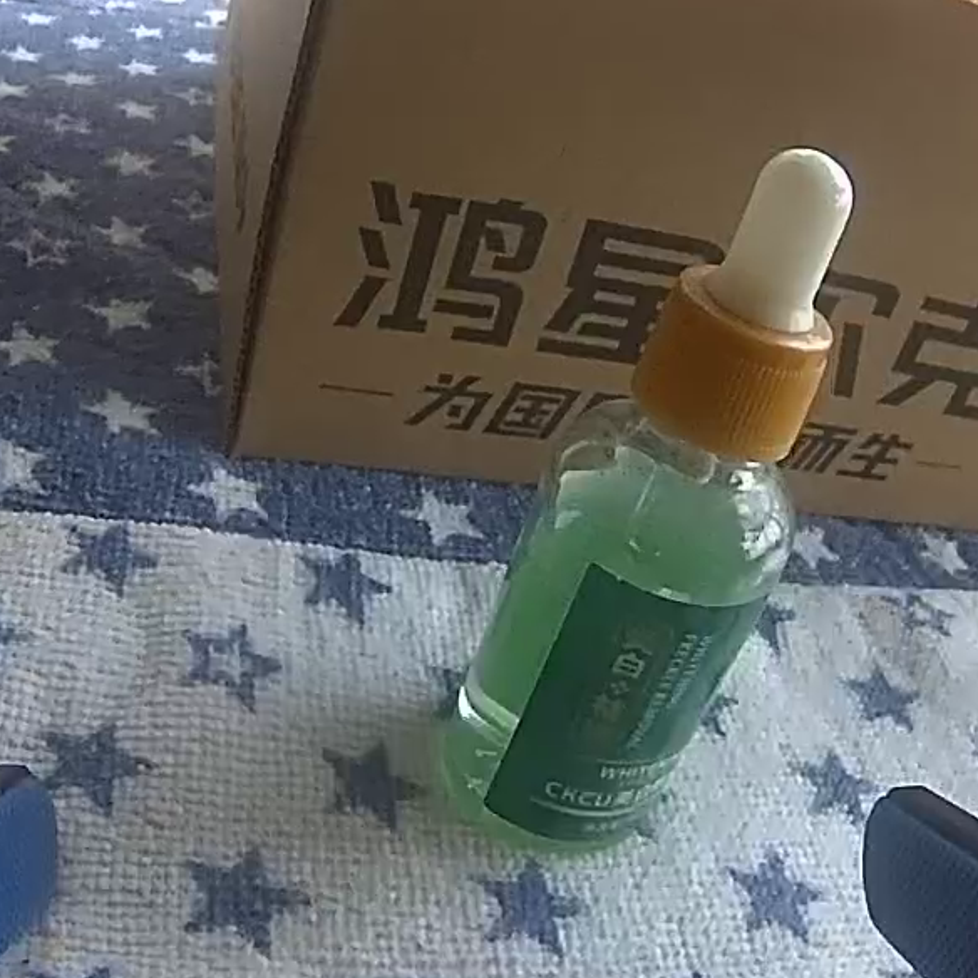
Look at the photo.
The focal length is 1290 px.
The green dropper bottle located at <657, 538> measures 2.8 cm across.
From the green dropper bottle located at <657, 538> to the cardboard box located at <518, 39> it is 8.0 cm.
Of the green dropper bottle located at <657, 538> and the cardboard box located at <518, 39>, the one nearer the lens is the green dropper bottle.
